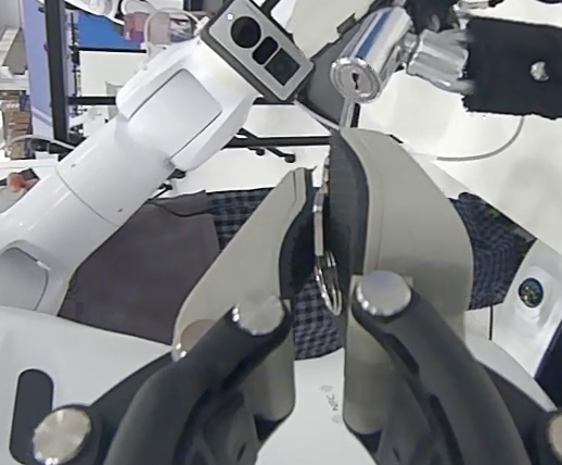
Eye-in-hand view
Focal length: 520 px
Of pixel <461, 134> and pixel <404, 142>, the camera is closer to pixel <461, 134>.
Measured in 3D, the distance from pixel <404, 142> to pixel <513, 36> is 22.4 inches.
The distance of pixel <412, 352> from pixel <233, 388> is about 1.1 inches.
Relative to pixel <412, 352>, pixel <293, 85> is further back by 8.8 inches.
